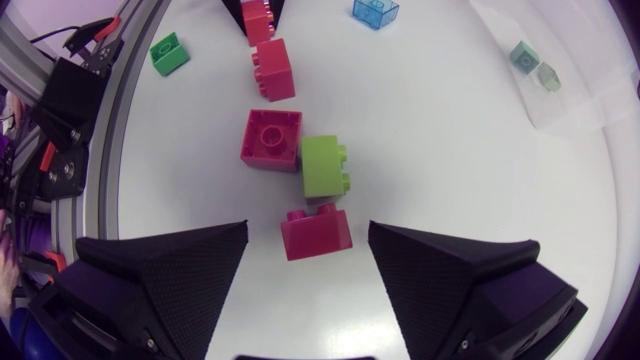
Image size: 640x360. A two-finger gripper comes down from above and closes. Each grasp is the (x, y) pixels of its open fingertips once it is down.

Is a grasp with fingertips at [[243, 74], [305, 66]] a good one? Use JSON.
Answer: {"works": true}

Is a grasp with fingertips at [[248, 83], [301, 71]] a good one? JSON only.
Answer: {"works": true}

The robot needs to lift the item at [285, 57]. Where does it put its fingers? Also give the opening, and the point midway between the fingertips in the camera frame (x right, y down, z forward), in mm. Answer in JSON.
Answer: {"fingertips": [[244, 86], [305, 71]], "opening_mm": 46, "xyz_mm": [-26, -66, 156]}

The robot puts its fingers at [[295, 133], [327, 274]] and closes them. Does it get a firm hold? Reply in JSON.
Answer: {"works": true}

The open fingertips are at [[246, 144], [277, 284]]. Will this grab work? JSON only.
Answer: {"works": false, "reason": "slips"}

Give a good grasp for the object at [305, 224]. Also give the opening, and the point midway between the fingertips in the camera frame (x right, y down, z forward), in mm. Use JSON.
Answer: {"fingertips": [[272, 202], [363, 203]], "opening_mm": 53, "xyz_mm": [4, 20, 132]}

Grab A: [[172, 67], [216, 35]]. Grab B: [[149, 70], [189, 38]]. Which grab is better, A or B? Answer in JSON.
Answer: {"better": "B", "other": "finger_hits_object"}

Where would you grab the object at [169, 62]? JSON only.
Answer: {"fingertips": [[150, 74], [194, 42]]}

